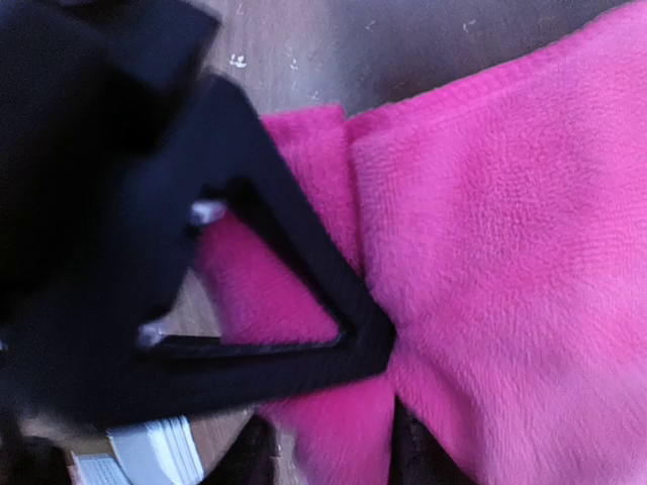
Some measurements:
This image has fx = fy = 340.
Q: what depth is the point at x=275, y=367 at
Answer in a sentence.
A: It's roughly 6.2 centimetres from the lens.
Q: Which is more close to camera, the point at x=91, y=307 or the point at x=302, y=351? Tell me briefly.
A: Looks like the point at x=91, y=307.
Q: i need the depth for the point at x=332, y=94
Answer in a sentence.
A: Its depth is about 11.7 centimetres.
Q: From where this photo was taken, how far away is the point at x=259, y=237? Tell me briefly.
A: Roughly 6.7 centimetres from the viewpoint.
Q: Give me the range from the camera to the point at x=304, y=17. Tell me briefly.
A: About 12.1 centimetres from the camera.
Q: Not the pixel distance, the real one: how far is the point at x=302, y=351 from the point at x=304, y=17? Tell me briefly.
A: Approximately 12.6 centimetres.
